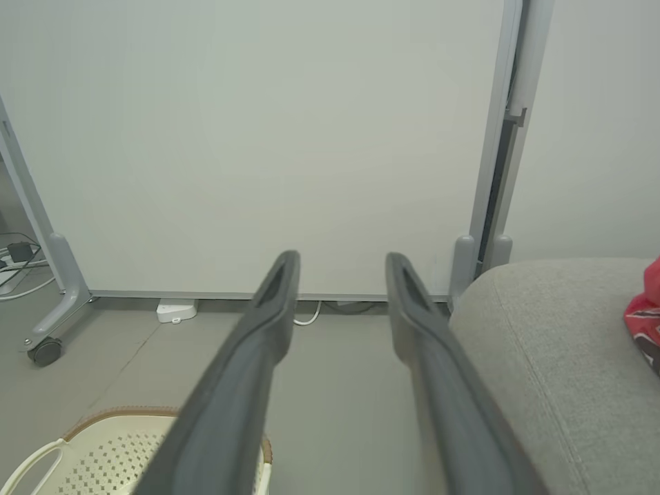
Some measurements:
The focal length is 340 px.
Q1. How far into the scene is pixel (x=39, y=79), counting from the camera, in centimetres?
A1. 65.1 cm

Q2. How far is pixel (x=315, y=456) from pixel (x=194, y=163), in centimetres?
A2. 60.2 cm

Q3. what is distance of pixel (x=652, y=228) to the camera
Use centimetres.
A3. 66.3 cm

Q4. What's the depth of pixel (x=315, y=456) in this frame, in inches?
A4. 22.5 in

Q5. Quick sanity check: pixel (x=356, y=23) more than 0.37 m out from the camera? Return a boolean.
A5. True

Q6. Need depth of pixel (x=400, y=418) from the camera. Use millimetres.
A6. 622 mm

